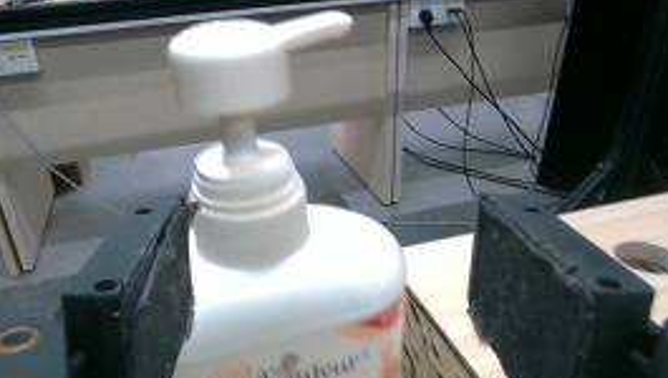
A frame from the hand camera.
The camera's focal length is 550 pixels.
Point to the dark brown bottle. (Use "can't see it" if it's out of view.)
can't see it

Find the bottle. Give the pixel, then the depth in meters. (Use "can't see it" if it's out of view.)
(278, 321), 0.16m

